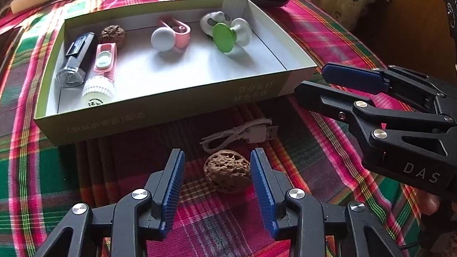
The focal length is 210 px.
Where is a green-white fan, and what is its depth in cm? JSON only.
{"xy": [229, 33], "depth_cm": 20.5}
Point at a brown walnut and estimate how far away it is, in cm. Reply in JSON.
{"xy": [226, 170], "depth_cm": 12.0}
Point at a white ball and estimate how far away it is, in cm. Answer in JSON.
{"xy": [163, 39], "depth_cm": 20.0}
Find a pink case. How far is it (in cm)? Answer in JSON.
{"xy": [105, 59], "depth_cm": 15.9}
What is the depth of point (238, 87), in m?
0.16
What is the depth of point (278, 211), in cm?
7.1
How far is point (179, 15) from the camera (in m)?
0.24
